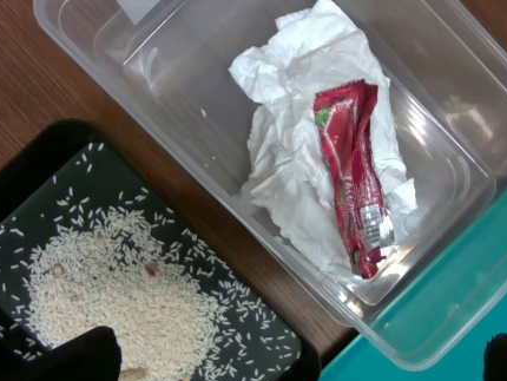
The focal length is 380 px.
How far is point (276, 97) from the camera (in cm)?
29.5
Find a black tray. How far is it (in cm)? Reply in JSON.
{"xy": [13, 204], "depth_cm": 29.6}
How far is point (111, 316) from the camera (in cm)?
30.6
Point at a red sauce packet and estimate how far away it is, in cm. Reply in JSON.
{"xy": [343, 105], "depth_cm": 27.3}
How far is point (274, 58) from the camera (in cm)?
30.4
